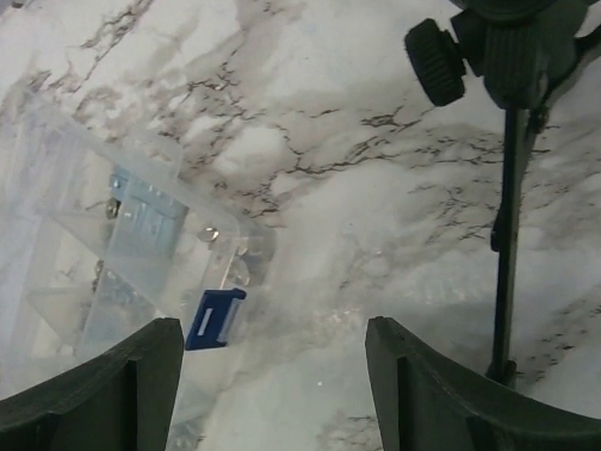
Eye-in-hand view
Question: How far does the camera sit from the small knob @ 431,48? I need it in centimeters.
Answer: 11.5

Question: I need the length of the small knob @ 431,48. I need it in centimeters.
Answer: 2.1

